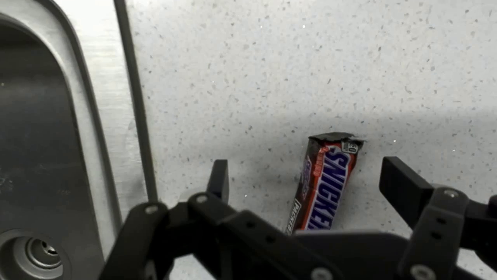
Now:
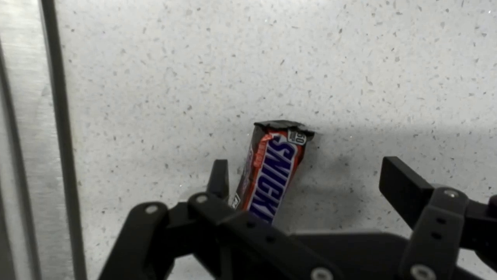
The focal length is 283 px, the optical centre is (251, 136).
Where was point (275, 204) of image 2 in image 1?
[334, 207]
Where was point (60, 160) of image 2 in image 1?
[144, 181]
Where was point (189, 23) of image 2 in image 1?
[247, 56]
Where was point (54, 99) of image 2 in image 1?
[138, 131]
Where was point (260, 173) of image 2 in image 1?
[320, 181]
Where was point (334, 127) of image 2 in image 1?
[379, 134]
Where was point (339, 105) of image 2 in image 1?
[382, 114]
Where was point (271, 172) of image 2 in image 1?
[329, 179]
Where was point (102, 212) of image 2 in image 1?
hidden
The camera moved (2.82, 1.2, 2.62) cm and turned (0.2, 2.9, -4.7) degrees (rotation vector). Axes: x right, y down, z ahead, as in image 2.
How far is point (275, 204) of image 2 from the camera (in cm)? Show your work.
Match in image 1: (334, 207)
Lens distortion: small
Without the rotation = (334, 207) rotated by (-0.2, -2.9, 4.7) degrees = (313, 213)
Disparity in x = 313 - 275 = 38 px
Pixels from centre = 313 - 251 = 62 px
Depth = (focal length · move right - pixels from centre · move ahead) / disparity = (283 · 2.82 - 62 · 2.62) / 38 = (798.06 - 162.44) / 38 = 635.62 / 38 = 16.7 cm
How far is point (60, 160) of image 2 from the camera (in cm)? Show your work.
Match in image 1: (144, 181)
Lens distortion: small
Without the rotation = (144, 181) rotated by (-0.2, -2.9, 4.7) degrees = (124, 173)
Disparity in x = 124 - 60 = 64 px
Pixels from centre = 124 - 251 = -127 px
Depth = (focal length · move right - pixels from centre · move ahead) / disparity = (283 · 2.82 - (-127) · 2.62) / 64 = (798.06 - (-332.74)) / 64 = 1130.8 / 64 = 17.7 cm
